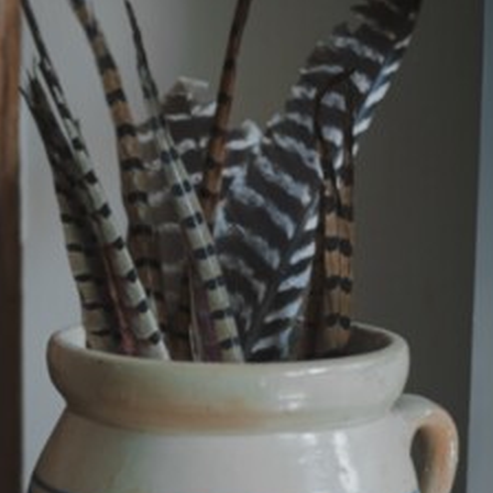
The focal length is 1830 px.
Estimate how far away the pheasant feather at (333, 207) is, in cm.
94.8
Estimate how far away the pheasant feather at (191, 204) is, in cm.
93.5
